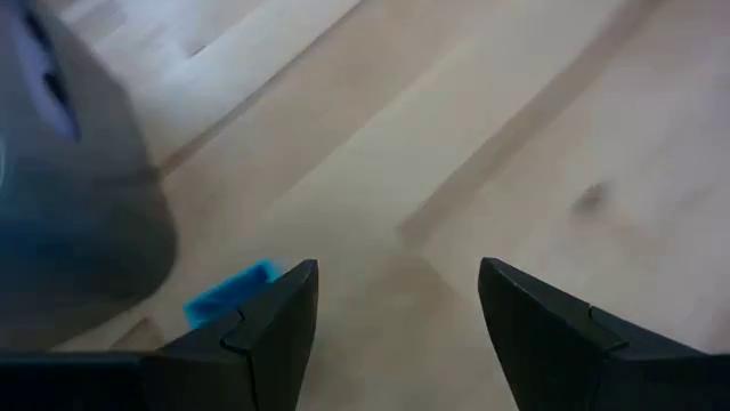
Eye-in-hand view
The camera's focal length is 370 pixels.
Q1. Which lies at the greater depth: the surface at (626,299) or the surface at (569,17)?
A1. The surface at (569,17)

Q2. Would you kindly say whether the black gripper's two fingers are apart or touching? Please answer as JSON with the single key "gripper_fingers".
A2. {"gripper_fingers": "apart"}

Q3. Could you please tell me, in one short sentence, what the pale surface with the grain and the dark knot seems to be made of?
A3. It seems to be made of wood.

Q4. How far away from the viewer does the surface at (582,329) sit in inches?
A4. 2.5 inches

Q5. how far away is the small blue brick at (232,290) from the camera in this shot
(Unit: inches)
A5. 5.2 inches

Q6. Is the surface at (192,288) or the surface at (187,24) the nearer one?
A6. The surface at (192,288)

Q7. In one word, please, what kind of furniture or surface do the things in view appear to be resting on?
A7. Tabletop

